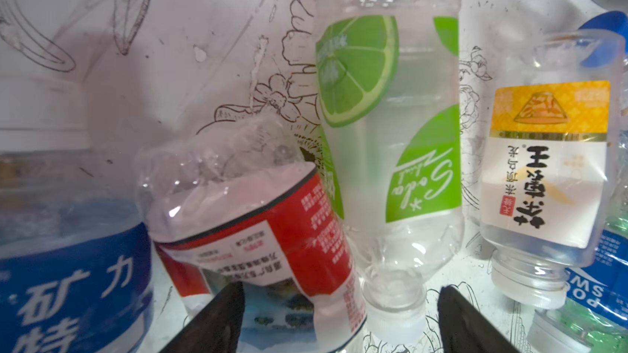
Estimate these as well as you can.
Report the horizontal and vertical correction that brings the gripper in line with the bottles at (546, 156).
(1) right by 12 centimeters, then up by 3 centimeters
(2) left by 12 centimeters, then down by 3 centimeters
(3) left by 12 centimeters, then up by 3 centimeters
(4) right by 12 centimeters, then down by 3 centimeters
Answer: 1
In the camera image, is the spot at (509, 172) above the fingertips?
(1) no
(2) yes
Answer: 2
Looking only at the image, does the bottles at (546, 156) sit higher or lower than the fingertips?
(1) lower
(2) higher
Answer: 2
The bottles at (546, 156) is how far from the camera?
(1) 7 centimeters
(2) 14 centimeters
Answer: 2
